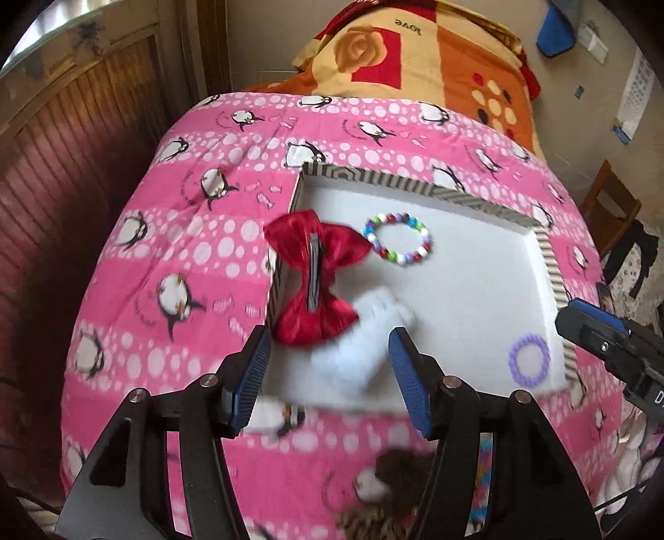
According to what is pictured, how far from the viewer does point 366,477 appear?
152 millimetres

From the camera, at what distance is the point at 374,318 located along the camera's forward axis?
0.574ft

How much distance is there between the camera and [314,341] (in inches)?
6.57

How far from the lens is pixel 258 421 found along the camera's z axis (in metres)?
0.167

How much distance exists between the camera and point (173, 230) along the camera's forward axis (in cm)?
23.0

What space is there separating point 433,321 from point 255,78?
727 millimetres

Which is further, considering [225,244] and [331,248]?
[225,244]

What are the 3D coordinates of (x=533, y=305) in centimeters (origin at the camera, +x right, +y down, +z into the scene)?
(25.4, 4.1, 24.1)

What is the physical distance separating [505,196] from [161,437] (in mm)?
444

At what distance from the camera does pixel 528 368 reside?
7.93 inches

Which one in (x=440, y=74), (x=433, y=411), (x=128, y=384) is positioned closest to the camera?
(x=433, y=411)

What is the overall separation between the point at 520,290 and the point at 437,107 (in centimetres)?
30.7

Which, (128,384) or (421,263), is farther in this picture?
(421,263)

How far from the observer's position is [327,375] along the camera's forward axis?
0.166 meters

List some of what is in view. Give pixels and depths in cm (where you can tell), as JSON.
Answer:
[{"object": "red bow hair clip", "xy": [316, 277], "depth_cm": 17.7}, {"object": "wooden wall", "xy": [62, 146]}, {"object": "multicoloured bead bracelet", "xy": [399, 240]}, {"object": "wooden chair", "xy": [610, 204]}, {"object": "tray", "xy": [470, 290], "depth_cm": 23.8}, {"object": "purple ring", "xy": [529, 360]}]

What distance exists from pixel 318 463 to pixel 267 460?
3.9cm

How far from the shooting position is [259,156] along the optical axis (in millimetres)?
291

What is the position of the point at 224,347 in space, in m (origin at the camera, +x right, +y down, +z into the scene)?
(-0.085, 0.061, 0.191)
